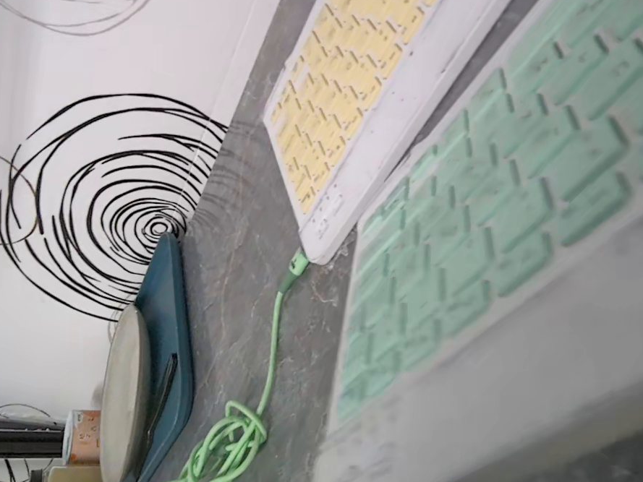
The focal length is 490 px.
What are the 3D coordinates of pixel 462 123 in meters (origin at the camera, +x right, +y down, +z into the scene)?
(0.051, -0.040, 0.195)

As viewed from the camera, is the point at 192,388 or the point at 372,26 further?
the point at 192,388

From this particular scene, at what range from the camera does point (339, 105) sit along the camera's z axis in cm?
27.7

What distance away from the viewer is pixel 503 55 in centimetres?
18.8

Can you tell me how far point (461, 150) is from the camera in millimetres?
190

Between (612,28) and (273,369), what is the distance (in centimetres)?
22.2

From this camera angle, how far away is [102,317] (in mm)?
621

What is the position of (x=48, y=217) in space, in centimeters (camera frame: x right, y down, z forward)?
(-30.6, -2.4, 50.6)

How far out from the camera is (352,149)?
25.9 cm

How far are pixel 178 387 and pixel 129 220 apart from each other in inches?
7.89

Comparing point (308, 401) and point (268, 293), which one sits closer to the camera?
point (308, 401)

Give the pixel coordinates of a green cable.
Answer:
[276, 321]

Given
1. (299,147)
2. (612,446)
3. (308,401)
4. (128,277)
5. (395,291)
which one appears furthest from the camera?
(128,277)

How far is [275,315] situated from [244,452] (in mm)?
83

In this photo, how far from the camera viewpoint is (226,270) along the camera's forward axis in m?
0.393

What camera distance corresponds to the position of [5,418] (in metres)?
0.704

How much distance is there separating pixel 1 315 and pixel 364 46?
22.31 inches

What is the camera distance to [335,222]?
25.9 centimetres
